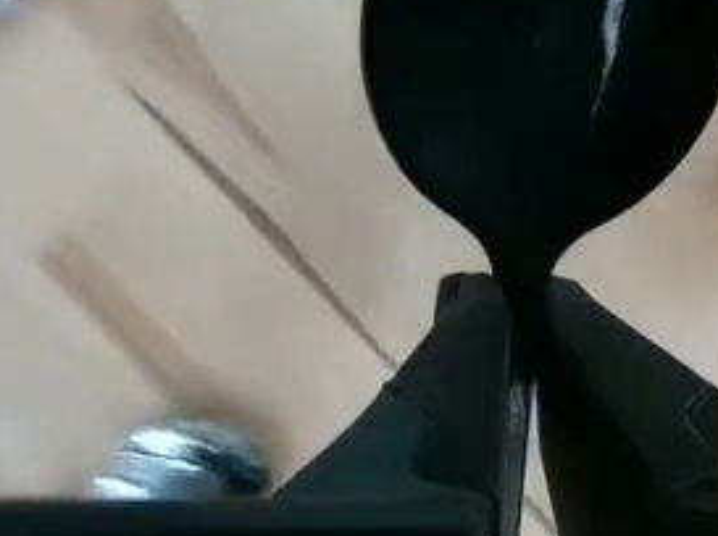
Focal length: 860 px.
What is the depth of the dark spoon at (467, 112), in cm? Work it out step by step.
True size ≈ 3.5 cm
Opposite edges: (364, 67), (646, 192)
Size in the image = sqrt((646 - 364)^2 + (192 - 67)^2) = 308 px
Distance from the camera = focal length * true size / size in the image = 860 * 3.5 / 308 = 9.8 cm
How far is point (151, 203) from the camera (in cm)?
19.0
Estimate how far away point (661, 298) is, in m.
0.183
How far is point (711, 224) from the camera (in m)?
0.181
